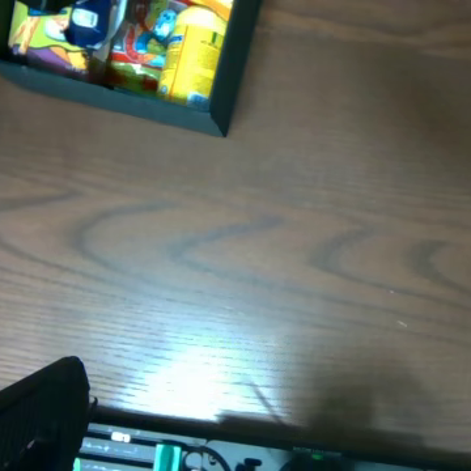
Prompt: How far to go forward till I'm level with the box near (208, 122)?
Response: 0.304 m

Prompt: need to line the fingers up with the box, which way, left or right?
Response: left

